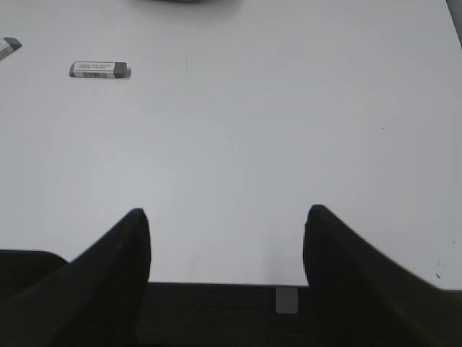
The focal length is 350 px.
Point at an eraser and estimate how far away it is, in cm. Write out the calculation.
Location: (81, 69)
Edges: (70, 69), (126, 69)
Size in the image = 126 − 70 = 56 px
Physical size ≈ 6.1 cm
Depth = focal length × physical size / size in the image = 350 × 6.1 / 56 = 38.1 cm
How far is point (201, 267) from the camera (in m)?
0.31
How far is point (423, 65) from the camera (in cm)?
40.3
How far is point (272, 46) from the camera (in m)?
0.41
